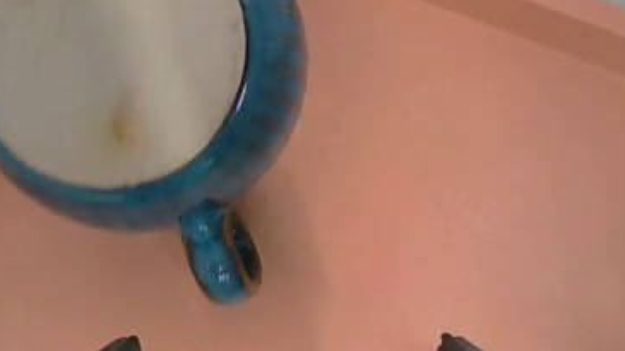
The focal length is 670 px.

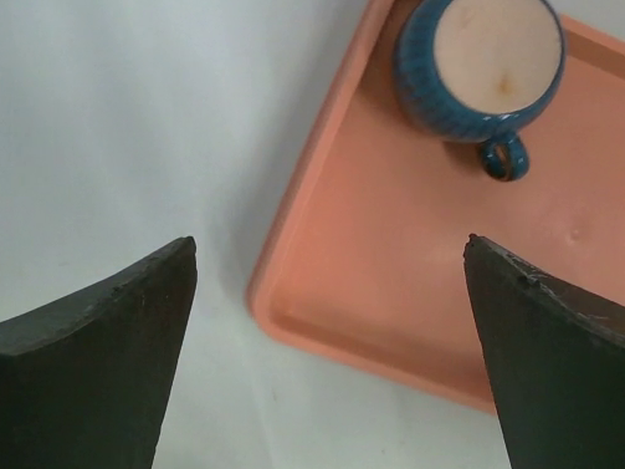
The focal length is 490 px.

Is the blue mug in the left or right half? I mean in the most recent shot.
right
